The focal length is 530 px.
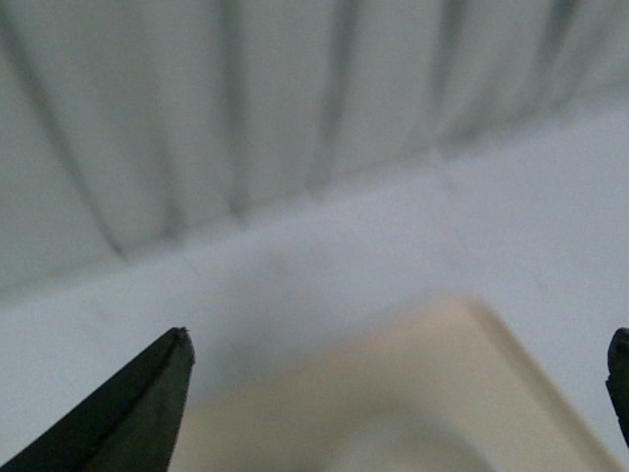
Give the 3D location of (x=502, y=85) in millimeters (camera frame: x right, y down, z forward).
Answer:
(163, -130, 447)

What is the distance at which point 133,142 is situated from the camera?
1.133ft

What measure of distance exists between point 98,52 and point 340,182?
23.1cm

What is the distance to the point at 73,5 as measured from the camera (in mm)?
268

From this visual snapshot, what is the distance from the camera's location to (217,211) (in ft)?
1.444

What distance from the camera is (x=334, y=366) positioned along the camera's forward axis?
1.183ft

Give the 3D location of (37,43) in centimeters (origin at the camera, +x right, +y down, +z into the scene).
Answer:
(-14.1, -9.9, 27.2)

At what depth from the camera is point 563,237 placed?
443 millimetres

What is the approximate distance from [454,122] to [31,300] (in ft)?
1.204

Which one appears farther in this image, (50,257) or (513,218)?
(513,218)

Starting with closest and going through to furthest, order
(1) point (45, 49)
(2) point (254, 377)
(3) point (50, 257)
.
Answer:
(1) point (45, 49) < (2) point (254, 377) < (3) point (50, 257)

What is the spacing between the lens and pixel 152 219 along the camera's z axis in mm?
415

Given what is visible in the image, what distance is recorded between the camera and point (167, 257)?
0.428 metres

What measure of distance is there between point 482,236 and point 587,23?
0.665ft

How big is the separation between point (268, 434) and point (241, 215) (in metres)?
0.192

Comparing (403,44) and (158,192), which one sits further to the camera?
(158,192)

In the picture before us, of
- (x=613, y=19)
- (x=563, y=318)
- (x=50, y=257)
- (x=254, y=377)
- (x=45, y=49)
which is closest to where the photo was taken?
(x=45, y=49)

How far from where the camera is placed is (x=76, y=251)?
0.411 metres

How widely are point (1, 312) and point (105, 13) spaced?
9.26 inches

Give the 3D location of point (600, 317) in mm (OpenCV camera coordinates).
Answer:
(213, 61, 383)

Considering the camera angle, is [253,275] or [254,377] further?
[253,275]

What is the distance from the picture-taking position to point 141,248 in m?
0.433

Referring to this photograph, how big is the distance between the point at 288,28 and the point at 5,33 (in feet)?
0.488
